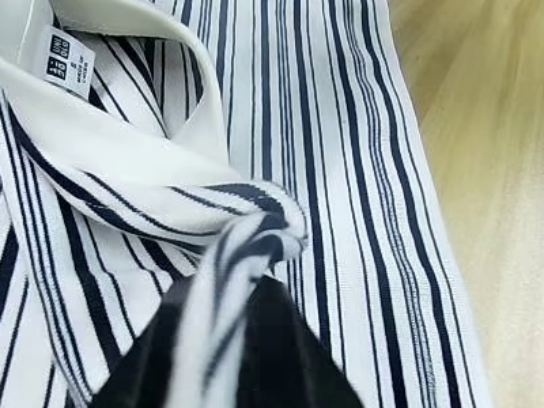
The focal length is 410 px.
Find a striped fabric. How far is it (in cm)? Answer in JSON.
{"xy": [0, 230], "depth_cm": 11.6}
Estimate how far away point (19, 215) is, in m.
0.12
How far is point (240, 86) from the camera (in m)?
0.18
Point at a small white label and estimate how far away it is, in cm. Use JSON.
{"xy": [67, 60], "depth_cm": 13.4}
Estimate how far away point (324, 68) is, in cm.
20.0
